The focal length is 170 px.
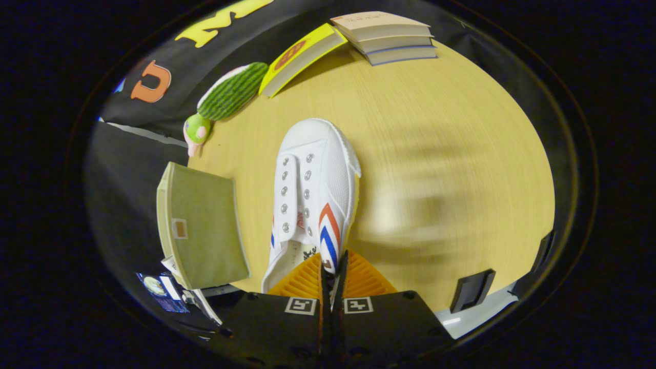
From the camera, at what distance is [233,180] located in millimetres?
379

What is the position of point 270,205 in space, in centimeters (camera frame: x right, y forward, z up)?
(-11.9, 30.4, -3.1)

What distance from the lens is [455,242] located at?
16.1 cm

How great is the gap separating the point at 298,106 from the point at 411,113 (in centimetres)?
24.4

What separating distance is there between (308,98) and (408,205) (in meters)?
0.327

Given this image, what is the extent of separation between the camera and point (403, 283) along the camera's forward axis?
0.179 m

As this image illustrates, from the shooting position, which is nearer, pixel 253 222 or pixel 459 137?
pixel 459 137

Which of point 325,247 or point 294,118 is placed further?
point 294,118

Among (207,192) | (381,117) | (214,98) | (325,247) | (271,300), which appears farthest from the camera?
(214,98)

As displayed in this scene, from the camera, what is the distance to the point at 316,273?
0.105 meters

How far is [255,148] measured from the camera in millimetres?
361

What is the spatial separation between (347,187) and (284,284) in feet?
0.290

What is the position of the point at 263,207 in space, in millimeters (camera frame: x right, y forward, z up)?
(-138, 312, -37)

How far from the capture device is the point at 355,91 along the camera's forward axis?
0.899 feet

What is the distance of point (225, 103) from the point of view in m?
0.369

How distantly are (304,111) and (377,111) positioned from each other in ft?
0.523

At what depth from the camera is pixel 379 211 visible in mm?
213

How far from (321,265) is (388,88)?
0.331 metres

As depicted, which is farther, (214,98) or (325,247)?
(214,98)

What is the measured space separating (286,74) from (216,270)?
525 mm

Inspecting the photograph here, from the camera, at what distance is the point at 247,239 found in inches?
12.85

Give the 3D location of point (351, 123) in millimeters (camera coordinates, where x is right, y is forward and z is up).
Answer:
(30, 261, 130)

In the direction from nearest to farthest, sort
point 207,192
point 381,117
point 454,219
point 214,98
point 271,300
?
point 271,300 → point 454,219 → point 381,117 → point 207,192 → point 214,98
